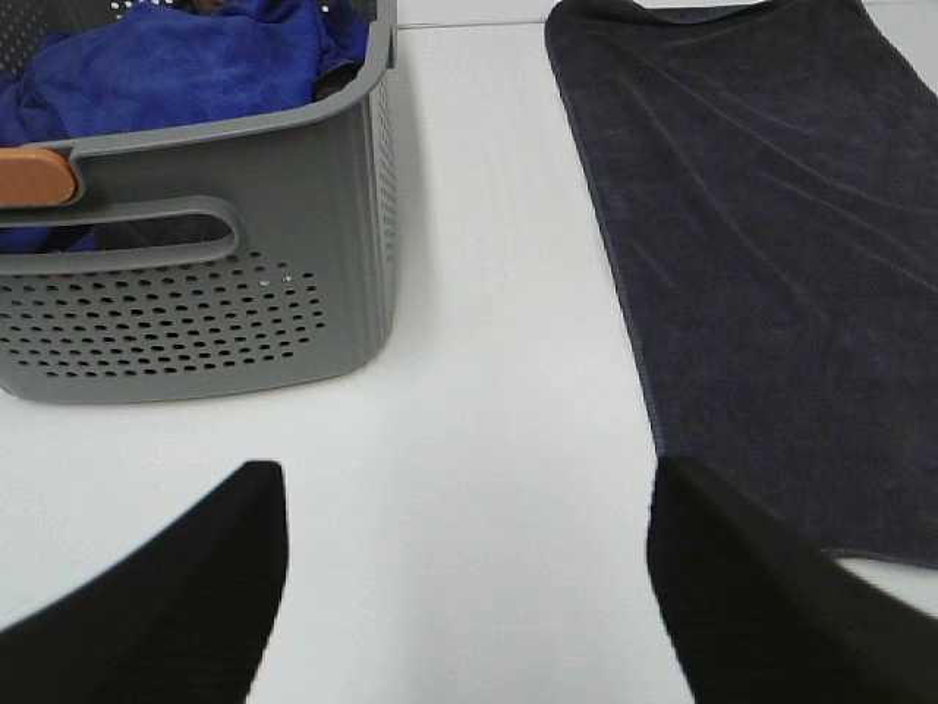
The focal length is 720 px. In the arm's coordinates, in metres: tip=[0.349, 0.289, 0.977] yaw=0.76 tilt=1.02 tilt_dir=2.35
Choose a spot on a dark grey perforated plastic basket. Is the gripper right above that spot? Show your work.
Dark grey perforated plastic basket: at (285, 301)
Going straight down, the gripper lands: below the image
Gap right in the image ≈ -0.092 m
Gap up in the image ≈ 0.179 m
Image right, in the arm's axes = (cos(yaw), sin(yaw)) = (cos(0.76), sin(0.76)) = (0.725, 0.689)
Image up, in the arm's axes = (-sin(yaw), cos(yaw)) = (-0.689, 0.725)
Move = gap right × image right + gap up × image up = -0.092 × (0.725, 0.689) + 0.179 × (-0.689, 0.725) = (-0.190, 0.066) m
Target = tip + move = (0.349, 0.289) + (-0.190, 0.066) = (0.159, 0.355) m
Distance to move = √((-0.190)² + 0.066²) = 0.201 m
Lined up (within 0.02 m)? 0.201 ≥ 0.02, so no
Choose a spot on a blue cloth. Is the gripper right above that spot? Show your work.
Blue cloth: at (164, 66)
Going straight down, the gripper lands: below the image
Gap right in the image ≈ -0.189 m
Gap up in the image ≈ 0.353 m
Image right, in the arm's axes = (cos(yaw), sin(yaw)) = (cos(0.76), sin(0.76)) = (0.725, 0.689)
Image up, in the arm's axes = (-sin(yaw), cos(yaw)) = (-0.689, 0.725)
Move = gap right × image right + gap up × image up = -0.189 × (0.725, 0.689) + 0.353 × (-0.689, 0.725) = (-0.380, 0.126) m
Target = tip + move = (0.349, 0.289) + (-0.380, 0.126) = (-0.031, 0.415) m
Distance to move = √((-0.380)² + 0.126²) = 0.400 m
Lined up (within 0.02 m)? 0.400 ≥ 0.02, so no
